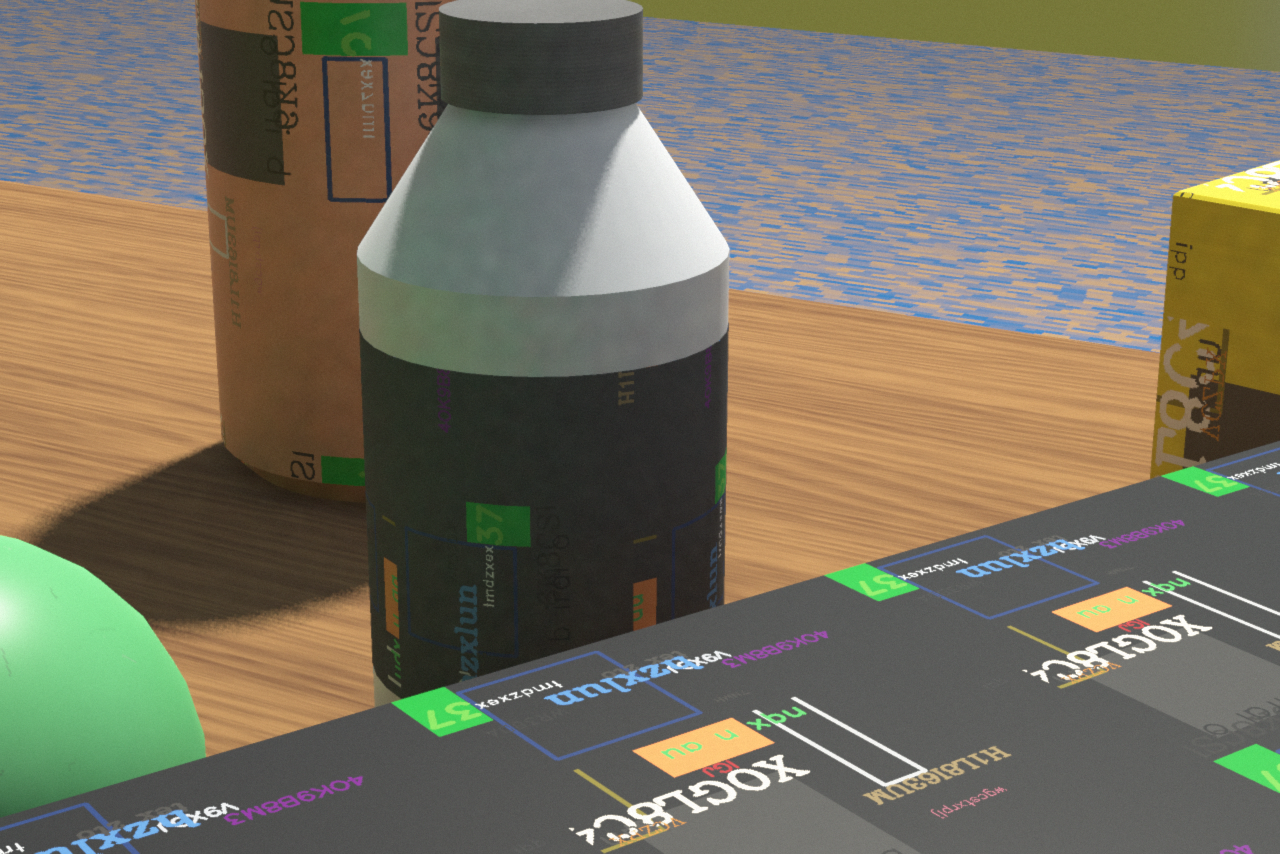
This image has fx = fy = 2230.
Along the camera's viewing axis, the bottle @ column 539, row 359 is 12 in out.
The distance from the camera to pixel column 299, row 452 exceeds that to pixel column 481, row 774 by 9 in.
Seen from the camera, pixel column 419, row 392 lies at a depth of 13 in.
